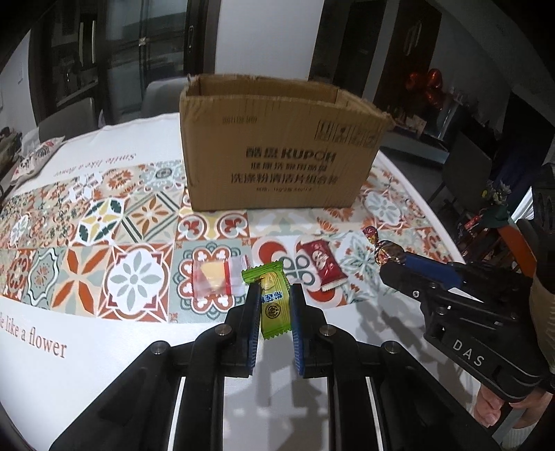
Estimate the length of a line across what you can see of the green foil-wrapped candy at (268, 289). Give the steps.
Real size ≈ 4.4 cm
Edges: (261, 265), (283, 333)
Apparent size = √((283 - 261)² + (333 - 265)²) = 71 px
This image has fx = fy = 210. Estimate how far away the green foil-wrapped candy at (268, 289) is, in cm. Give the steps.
Depth = focal length × real size / apparent size = 210 × 4.4 / 71 = 13.0 cm
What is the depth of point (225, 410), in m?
0.132
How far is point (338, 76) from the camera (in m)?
2.507
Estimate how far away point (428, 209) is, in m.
0.350
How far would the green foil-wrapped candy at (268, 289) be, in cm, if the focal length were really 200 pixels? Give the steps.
Depth = focal length × real size / apparent size = 200 × 4.4 / 71 = 12.4 cm
